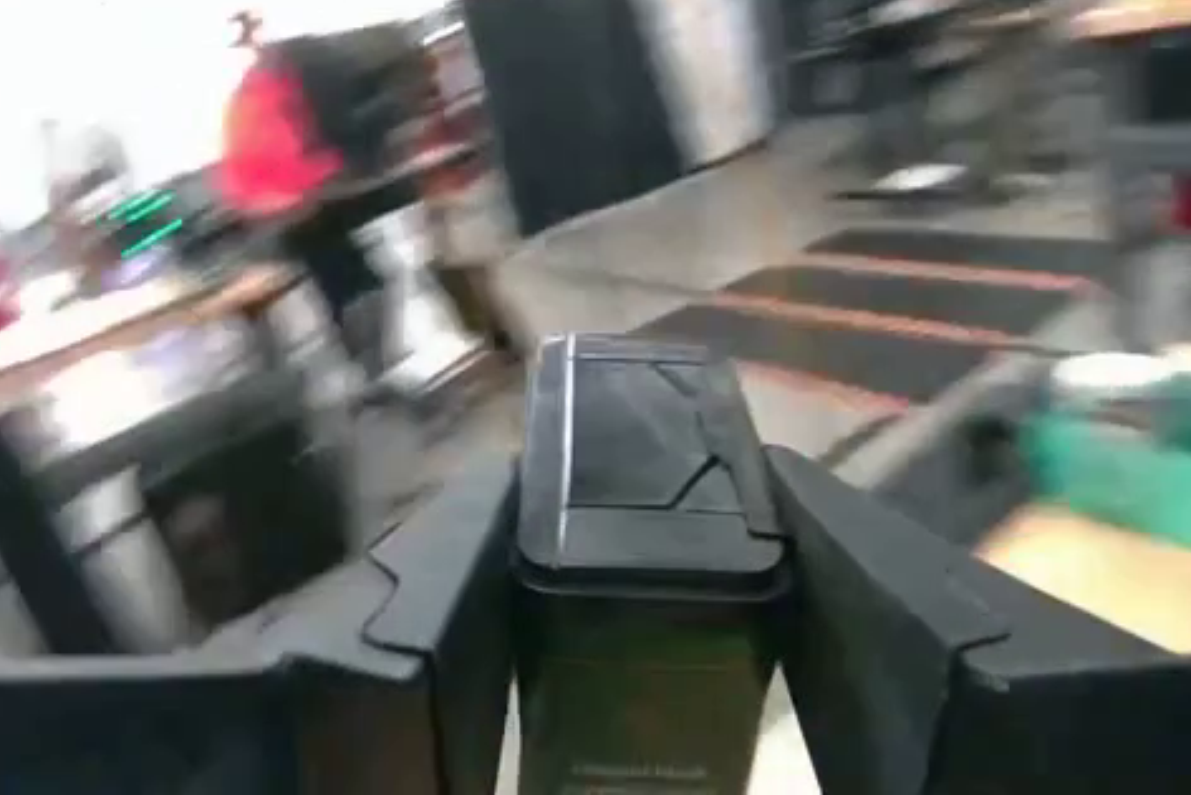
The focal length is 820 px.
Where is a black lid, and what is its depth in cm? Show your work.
Position in the image: (649, 513)
Edges: (523, 457), (763, 467)
Size in the image = √((763 − 523)² + (467 − 457)²) = 240 px
Physical size ≈ 2.9 cm
Depth = focal length × physical size / size in the image = 820 × 2.9 / 240 = 9.9 cm
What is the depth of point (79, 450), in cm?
218.8
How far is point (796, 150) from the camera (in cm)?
603.3
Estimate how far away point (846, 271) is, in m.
3.614
